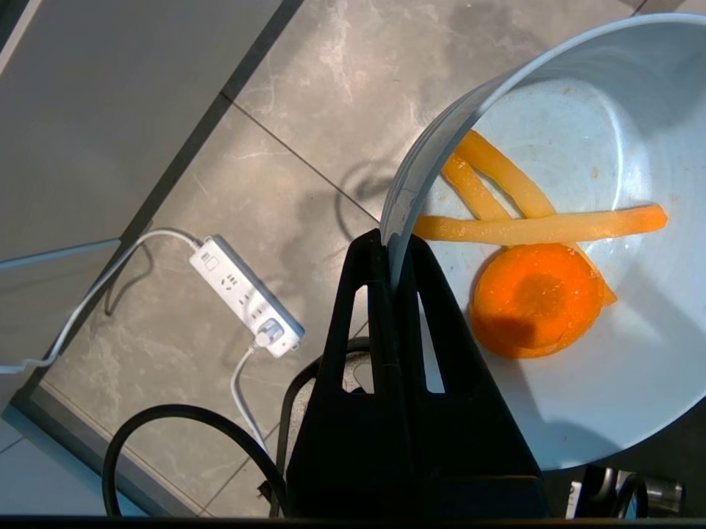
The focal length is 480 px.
Between pixel (554, 179) and the white power strip at (246, 293), the distance is 0.603 m.
The depth at pixel (410, 129) is 0.709 m.
Measured point to point, pixel (224, 139) and pixel (70, 68) are 0.365 m apart.
The estimated depth of the white power strip at (246, 293) from the camera is 0.747 m.
The depth gap between pixel (242, 37) and the farther pixel (224, 139) is 0.164 m.
